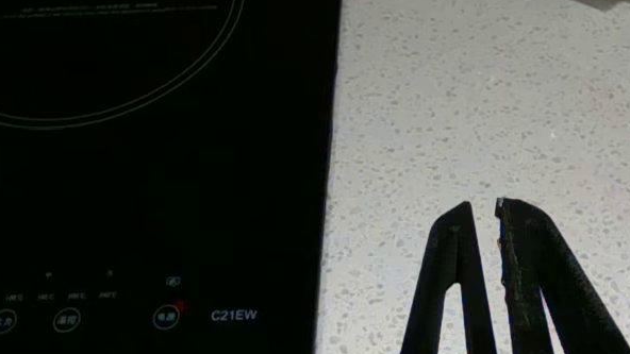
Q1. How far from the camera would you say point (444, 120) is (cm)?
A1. about 35.9 cm

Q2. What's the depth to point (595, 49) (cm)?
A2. about 37.0 cm

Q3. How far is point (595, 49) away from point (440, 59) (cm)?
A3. about 8.7 cm

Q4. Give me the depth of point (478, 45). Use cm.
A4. about 38.6 cm

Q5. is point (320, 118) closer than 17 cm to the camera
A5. no

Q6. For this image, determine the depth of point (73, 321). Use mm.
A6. about 324 mm

